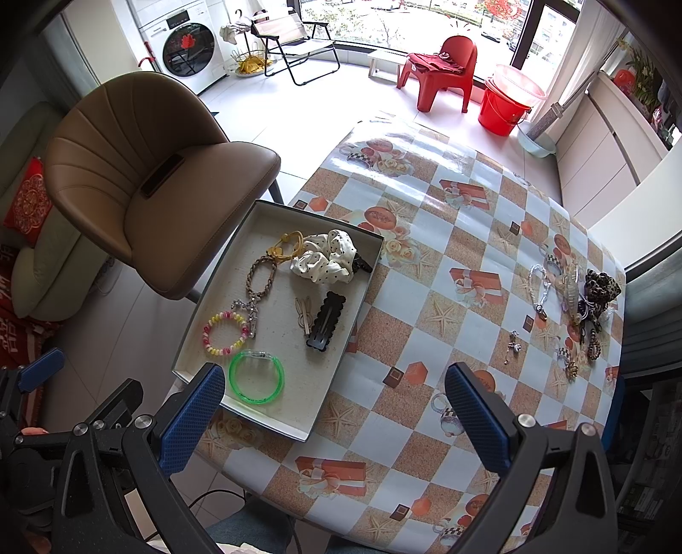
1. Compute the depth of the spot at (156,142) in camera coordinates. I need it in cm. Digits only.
60.1
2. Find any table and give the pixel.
(431,239)
